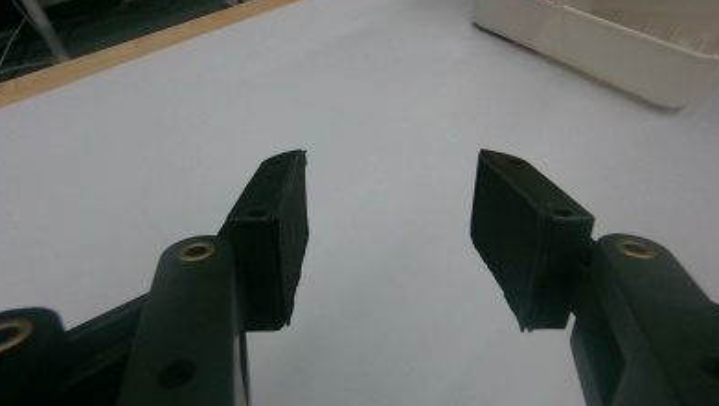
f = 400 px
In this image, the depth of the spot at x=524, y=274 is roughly 0.08 meters.
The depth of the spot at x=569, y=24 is 0.33 meters.
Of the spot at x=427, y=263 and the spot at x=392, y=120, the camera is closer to the spot at x=427, y=263.
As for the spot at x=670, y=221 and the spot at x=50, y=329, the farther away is the spot at x=670, y=221.
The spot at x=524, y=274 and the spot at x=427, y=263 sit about 0.14 meters from each other.
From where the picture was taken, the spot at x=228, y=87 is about 0.33 meters away.
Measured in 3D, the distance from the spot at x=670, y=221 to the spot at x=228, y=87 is 0.33 meters.
